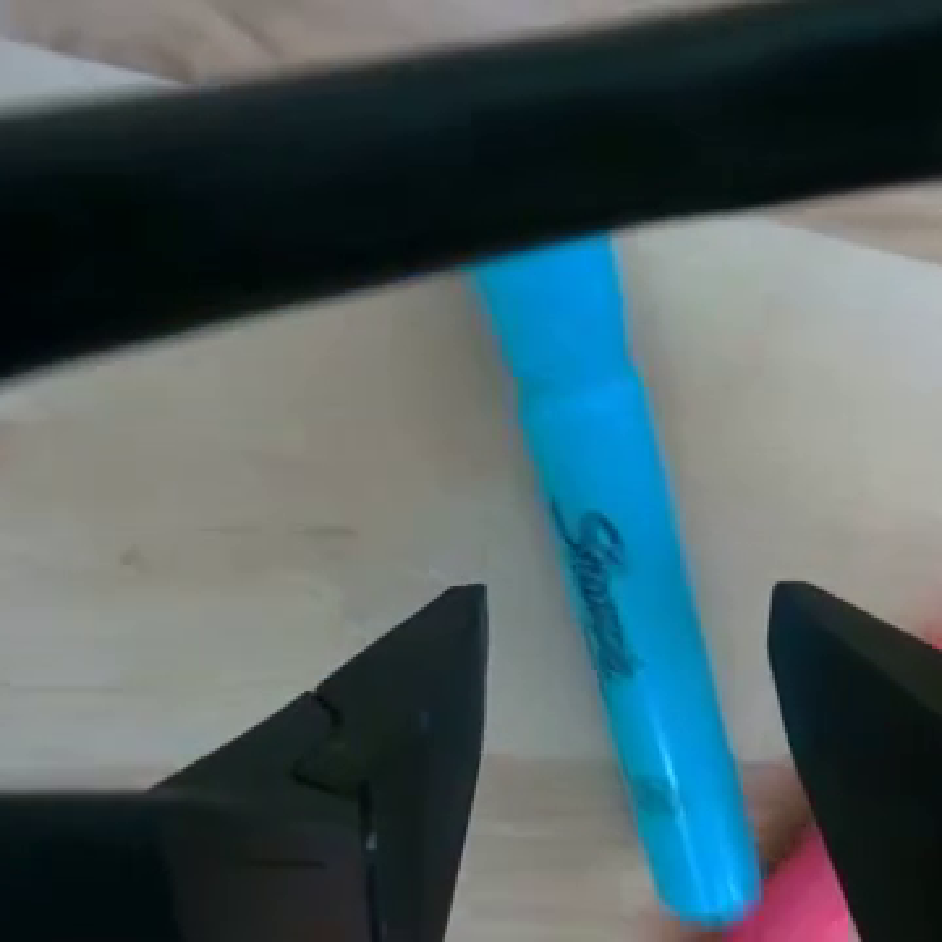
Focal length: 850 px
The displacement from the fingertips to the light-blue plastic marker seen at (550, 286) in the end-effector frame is 1.1 centimetres left, 4.2 centimetres up and 0.8 centimetres forward.
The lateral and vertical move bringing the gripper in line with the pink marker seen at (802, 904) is 3.2 centimetres right and 6.5 centimetres down.
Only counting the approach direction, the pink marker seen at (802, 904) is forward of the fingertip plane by 1.7 centimetres.
